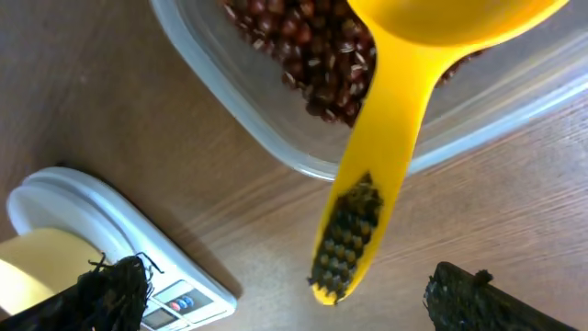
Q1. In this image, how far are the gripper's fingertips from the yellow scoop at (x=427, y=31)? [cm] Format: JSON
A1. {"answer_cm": 8.2}

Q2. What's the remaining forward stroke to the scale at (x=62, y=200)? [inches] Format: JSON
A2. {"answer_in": 5.3}

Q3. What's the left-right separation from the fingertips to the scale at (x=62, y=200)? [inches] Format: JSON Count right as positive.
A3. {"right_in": -7.5}

